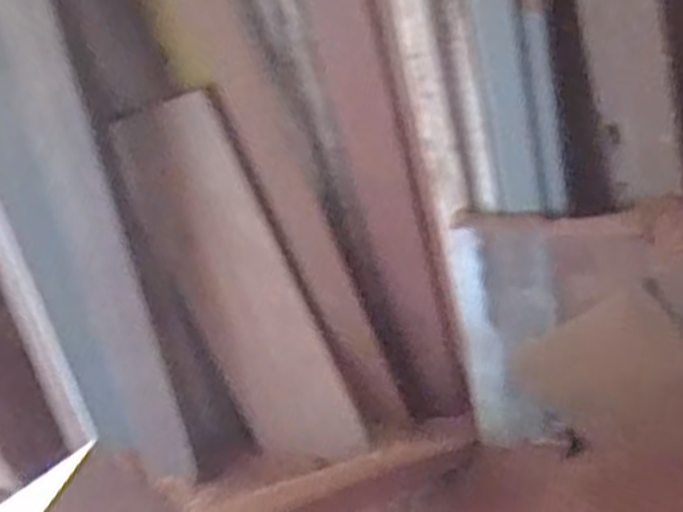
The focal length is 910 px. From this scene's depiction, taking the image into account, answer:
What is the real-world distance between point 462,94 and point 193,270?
1.726 ft

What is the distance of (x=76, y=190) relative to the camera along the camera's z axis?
131.8cm

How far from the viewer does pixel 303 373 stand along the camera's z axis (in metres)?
1.534

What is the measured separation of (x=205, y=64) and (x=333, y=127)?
0.203 meters

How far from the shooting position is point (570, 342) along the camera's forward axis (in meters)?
1.368

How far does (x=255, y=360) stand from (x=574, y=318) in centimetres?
53.8

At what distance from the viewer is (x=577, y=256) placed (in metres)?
1.302

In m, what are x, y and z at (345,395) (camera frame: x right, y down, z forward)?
(0.007, 0.233, 1.519)

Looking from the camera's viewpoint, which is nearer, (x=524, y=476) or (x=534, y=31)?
(x=534, y=31)

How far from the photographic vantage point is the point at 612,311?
1.321 metres

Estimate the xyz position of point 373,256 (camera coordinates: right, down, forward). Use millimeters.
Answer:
(52, 1, 1452)

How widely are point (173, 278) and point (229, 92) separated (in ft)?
1.165

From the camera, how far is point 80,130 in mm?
1274

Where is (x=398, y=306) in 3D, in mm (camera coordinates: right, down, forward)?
(93, 83, 1492)

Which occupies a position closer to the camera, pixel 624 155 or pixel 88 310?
pixel 624 155

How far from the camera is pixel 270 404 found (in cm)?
158.4

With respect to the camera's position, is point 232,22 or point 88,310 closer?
point 232,22

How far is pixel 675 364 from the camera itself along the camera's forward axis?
1340 mm

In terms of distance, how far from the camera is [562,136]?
4.461 feet

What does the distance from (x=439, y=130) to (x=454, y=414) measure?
0.521m

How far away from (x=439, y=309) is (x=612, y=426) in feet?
1.073
